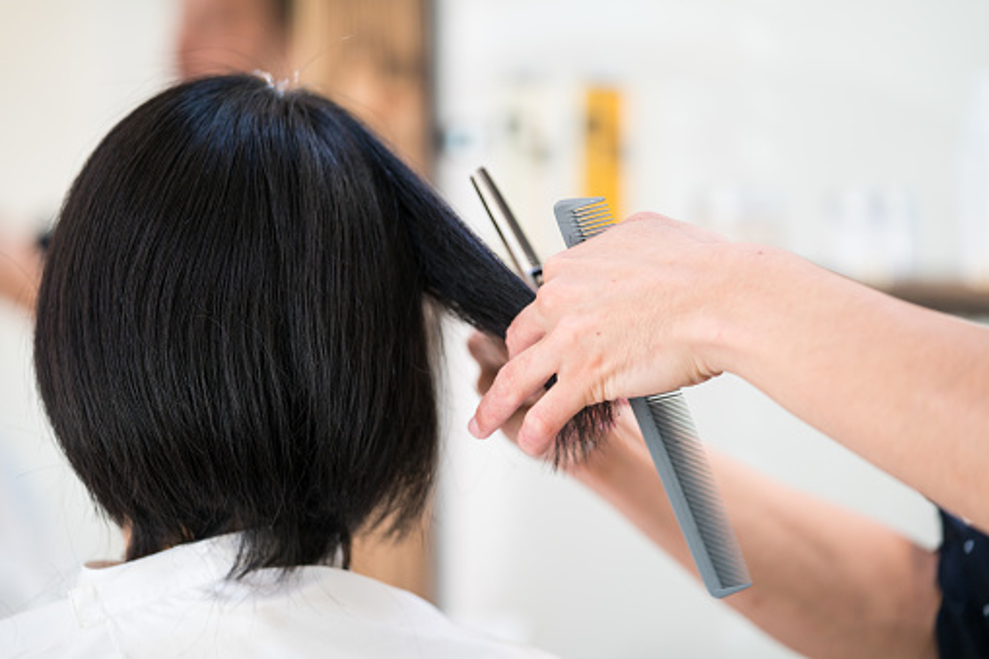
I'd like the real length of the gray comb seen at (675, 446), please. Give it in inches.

6.5

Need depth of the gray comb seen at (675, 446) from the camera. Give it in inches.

22.6

